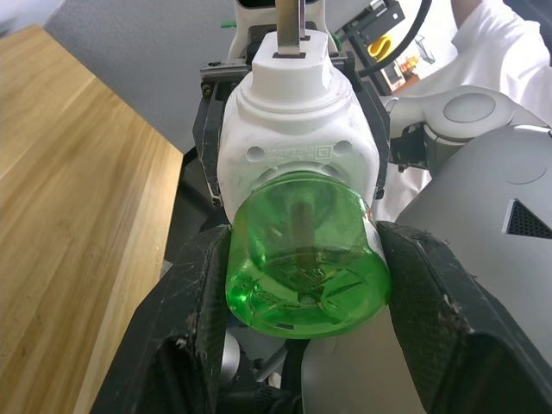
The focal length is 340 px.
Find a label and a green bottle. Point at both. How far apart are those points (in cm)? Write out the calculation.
Label: at (374, 243), depth ≈ 8.2 cm
Green bottle: at (307, 276), depth ≈ 7.8 cm
Offset across the image ≈ 1.8 cm
Depth offset = 8.2 - 7.8 = 0.4 cm
Total distance = sqrt(offset across the image^2 + depth offset^2) = sqrt(1.8^2 + 0.4^2) = 1.8 cm
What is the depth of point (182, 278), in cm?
6.9
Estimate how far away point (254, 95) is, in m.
0.093
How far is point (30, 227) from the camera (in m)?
0.315
